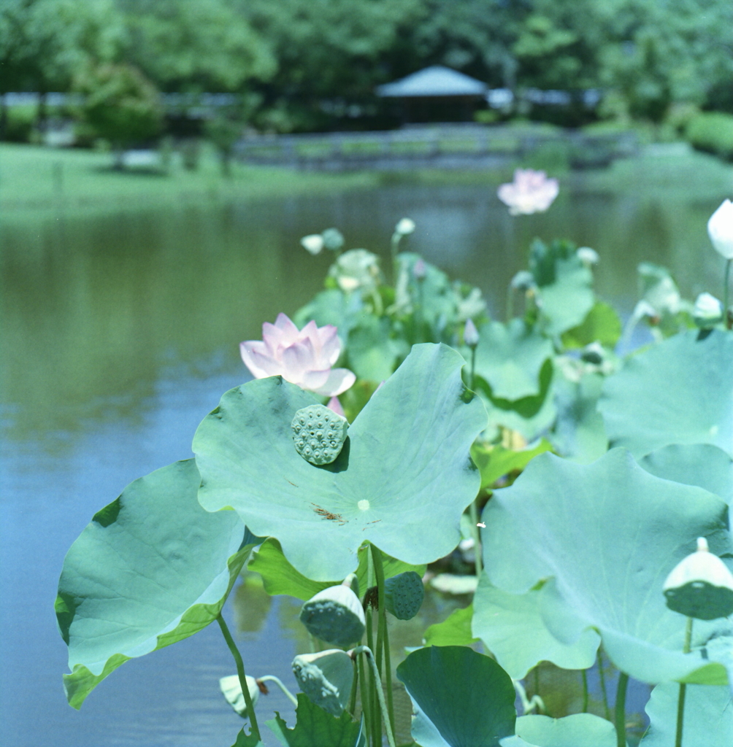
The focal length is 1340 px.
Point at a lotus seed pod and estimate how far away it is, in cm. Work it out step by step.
Position in the image: (334, 616)
Edges: (304, 603), (365, 628)
Span in the image = √((365 − 304)² + (628 − 603)²) = 66 px
Real span ≈ 8.7 cm
Distance from the camera = focal length × real span / span in the image = 1340 × 8.7 / 66 = 176.6 cm
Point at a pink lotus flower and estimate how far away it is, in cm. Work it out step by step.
Position in the image: (298, 355)
Edges: (239, 343), (355, 376)
Span in the image = √((355 − 239)² + (376 − 343)²) = 121 px
Real span ≈ 19.8 cm
Distance from the camera = focal length × real span / span in the image = 1340 × 19.8 / 121 = 219.3 cm
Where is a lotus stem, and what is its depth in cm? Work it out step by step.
Position in the image: (383, 631)
Edges: (374, 545), (392, 728)
Span in the image = √((392 − 374)² + (728 − 545)²) = 184 px
Real span ≈ 28.4 cm
Distance from the camera = focal length × real span / span in the image = 1340 × 28.4 / 184 = 206.8 cm
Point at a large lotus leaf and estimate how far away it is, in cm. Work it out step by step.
Position in the image: (364, 478)
Edges: (203, 484), (467, 454)
Span in the image = √((467 − 203)² + (484 − 454)²) = 266 px
Real span ≈ 40.8 cm
Distance from the camera = focal length × real span / span in the image = 1340 × 40.8 / 266 = 205.5 cm
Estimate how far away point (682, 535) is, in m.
1.99
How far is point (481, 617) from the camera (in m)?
2.34
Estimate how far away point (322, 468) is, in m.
2.08
